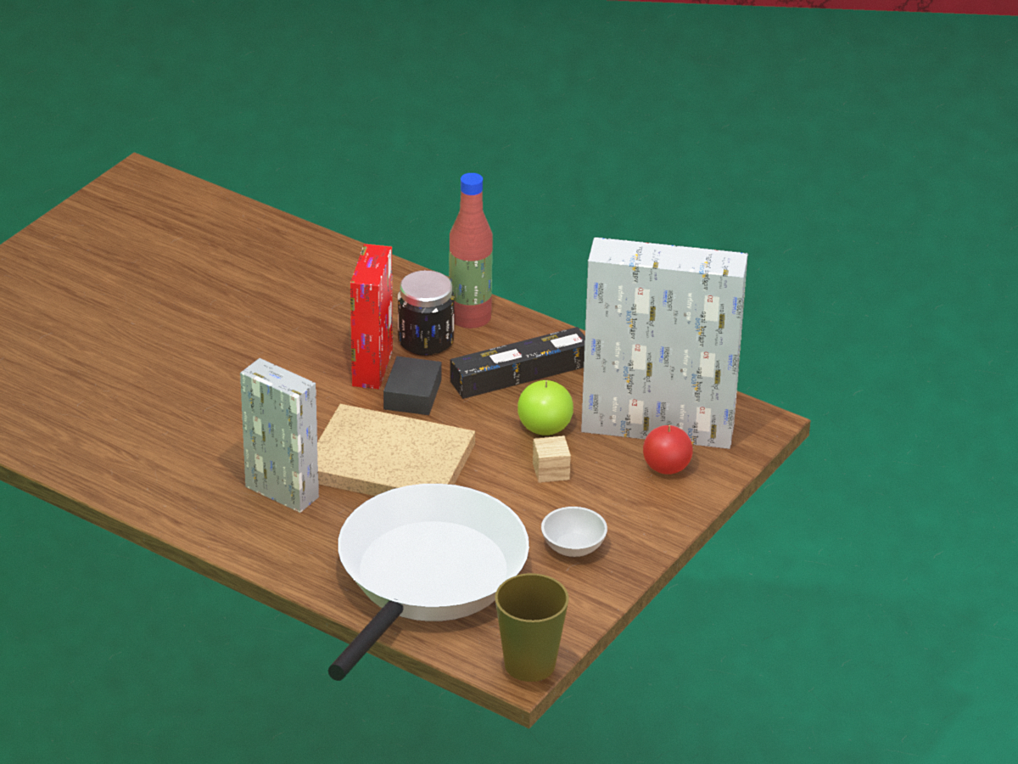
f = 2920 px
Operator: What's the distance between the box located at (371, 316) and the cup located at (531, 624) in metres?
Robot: 0.63
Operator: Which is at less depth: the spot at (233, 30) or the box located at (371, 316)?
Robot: box located at (371, 316)
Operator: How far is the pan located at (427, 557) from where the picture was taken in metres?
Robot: 3.71
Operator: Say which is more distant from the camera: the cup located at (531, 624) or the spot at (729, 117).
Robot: spot at (729, 117)
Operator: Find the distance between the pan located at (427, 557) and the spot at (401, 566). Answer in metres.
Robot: 0.04
